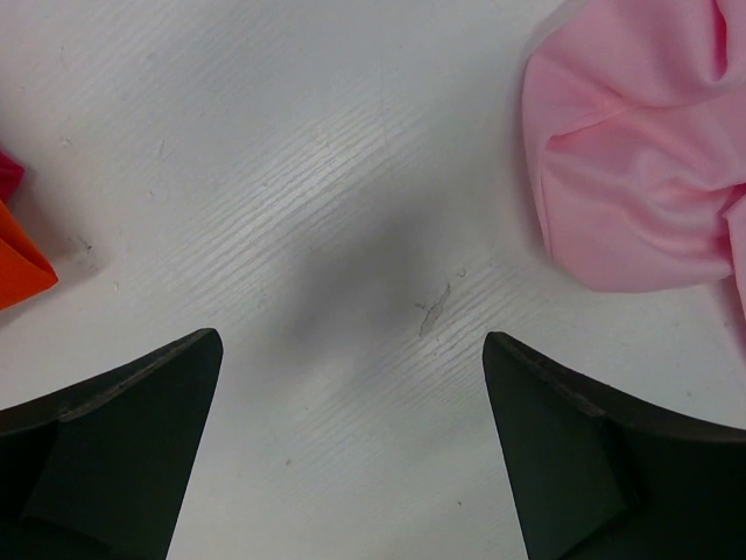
The fingertips would draw level with the pink cloth at column 635, row 88 after a forward move of 3.9 inches.
Measured against the claw, the pink cloth at column 635, row 88 lies right.
